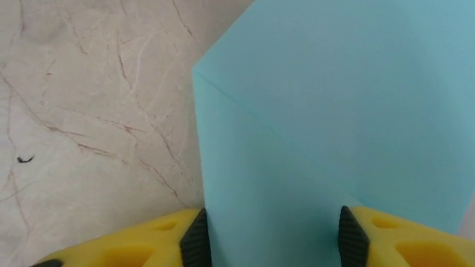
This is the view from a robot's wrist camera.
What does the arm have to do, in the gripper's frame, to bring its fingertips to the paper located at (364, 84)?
0.033 m to the right; 0.024 m up; 0.043 m forward
